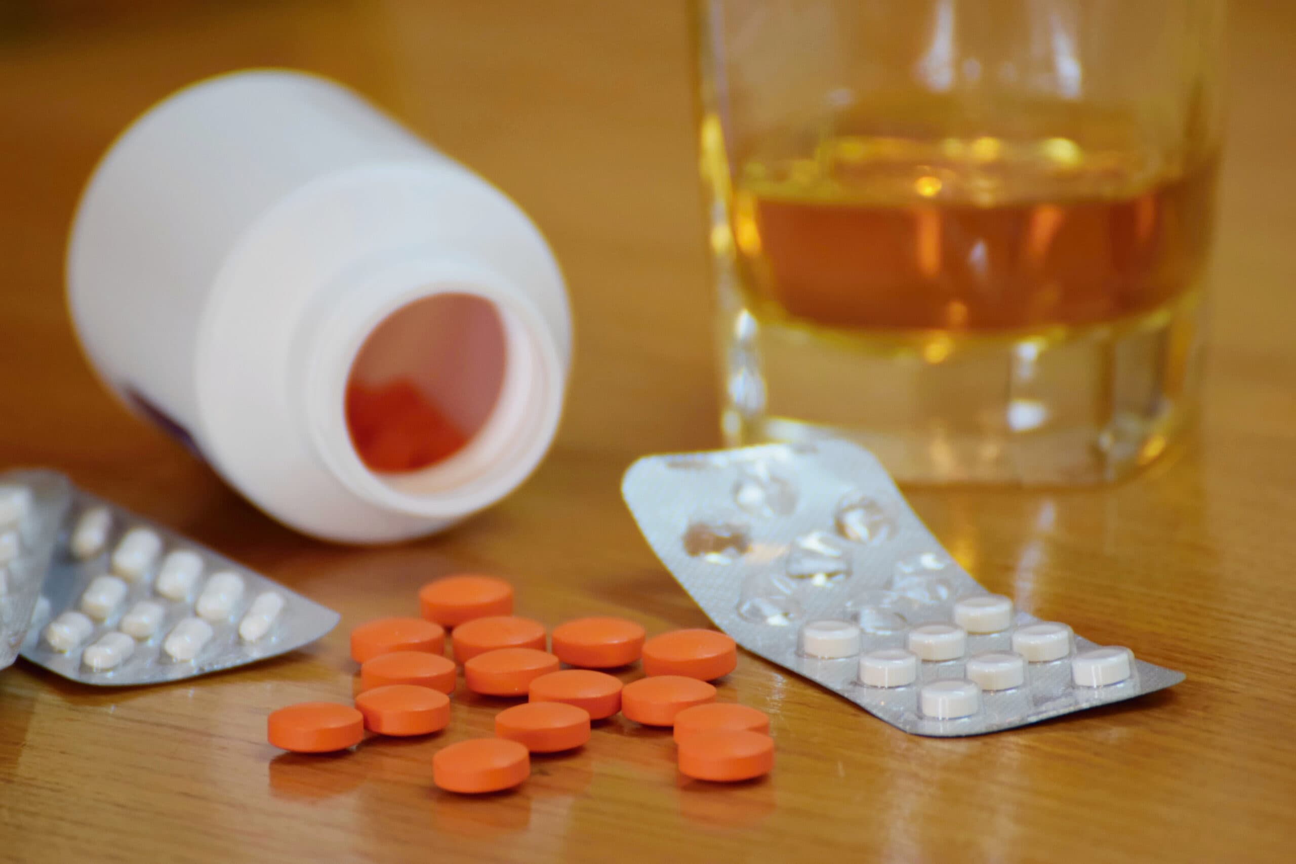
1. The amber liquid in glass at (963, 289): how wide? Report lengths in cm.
Roughly 6.1 centimeters
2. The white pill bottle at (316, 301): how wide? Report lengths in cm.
Roughly 4.7 centimeters
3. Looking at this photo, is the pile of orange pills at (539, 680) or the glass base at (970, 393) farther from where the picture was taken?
The glass base
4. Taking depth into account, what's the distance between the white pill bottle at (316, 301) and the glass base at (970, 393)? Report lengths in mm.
Roughly 84 millimeters
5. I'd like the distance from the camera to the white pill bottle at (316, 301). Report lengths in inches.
Roughly 11.1 inches
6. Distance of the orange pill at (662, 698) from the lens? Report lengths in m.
Roughly 0.249 meters
